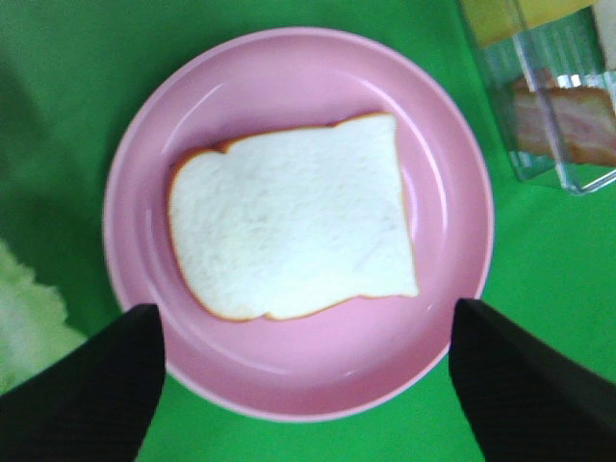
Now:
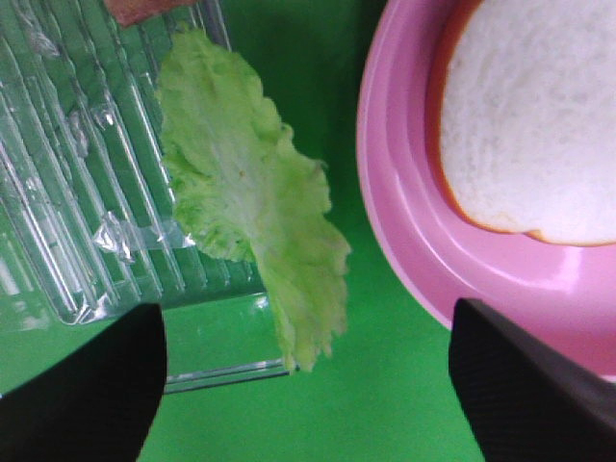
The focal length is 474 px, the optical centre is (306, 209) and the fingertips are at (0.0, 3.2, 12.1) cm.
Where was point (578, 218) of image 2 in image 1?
[292, 297]
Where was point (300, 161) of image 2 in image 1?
[40, 289]
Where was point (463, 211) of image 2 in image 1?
[212, 311]
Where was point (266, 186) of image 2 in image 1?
[23, 315]
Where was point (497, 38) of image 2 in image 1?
[197, 190]
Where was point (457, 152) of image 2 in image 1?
[194, 269]
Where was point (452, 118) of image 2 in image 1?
[183, 247]
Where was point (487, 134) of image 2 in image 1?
[211, 252]
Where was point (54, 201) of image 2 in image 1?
out of view
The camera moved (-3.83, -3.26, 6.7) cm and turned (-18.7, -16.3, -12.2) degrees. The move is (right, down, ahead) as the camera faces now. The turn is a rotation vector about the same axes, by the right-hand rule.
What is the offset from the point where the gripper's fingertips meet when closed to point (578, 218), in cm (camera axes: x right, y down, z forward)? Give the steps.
Match in image 1: (292, 297)
Lens distortion: small
Without the rotation = (292, 297) rotated by (18.7, 16.3, 12.2) degrees = (427, 151)
Parallax in x = 427 - 578 = -151 px
Pixels from centre = 427 - 306 = 121 px
Depth = (focal length * move right - pixels from centre * move ahead) / parallax = (474 * (-3.83) - 121 * 6.7) / (-151) = (-1815.42 - 810.7) / (-151) = -2626.12 / (-151) = 17.4 cm
Right of the camera = (x - centre x) * depth / focal length = (578 - 306) * 17.4 / 474 = 10.0 cm
Down from the camera = (y - centre y) * depth / focal length = (218 - 209) * 17.4 / 474 = 0.3 cm
Offset = (right, down, depth) - fingertips = (10.0, 0.3, 17.4) - (0.0, 3.2, 12.1) = (10.0, -2.9, 5.3) cm
Is that point where the fingertips would close? no
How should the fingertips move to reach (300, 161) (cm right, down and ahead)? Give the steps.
Match in image 1: (40, 289)
Lens distortion: small
Without the rotation = (40, 289) rotated by (18.7, 16.3, 12.2) degrees = (200, 93)
Parallax in x = 200 - 300 = -100 px
Pixels from centre = 200 - 306 = -106 px
Depth = (focal length * move right - pixels from centre * move ahead) / parallax = (474 * (-3.83) - (-106) * 6.7) / (-100) = (-1815.42 - (-710.2)) / (-100) = -1105.22 / (-100) = 11.1 cm
Right of the camera = (x - centre x) * depth / focal length = (300 - 306) * 11.1 / 474 = -0.1 cm
Down from the camera = (y - centre y) * depth / focal length = (161 - 209) * 11.1 / 474 = -1.1 cm
Offset = (right, down, depth) - fingertips = (-0.1, -1.1, 11.1) - (0.0, 3.2, 12.1) = (-0.1, -4.3, -1.0) cm
Is that point where the fingertips would close? no
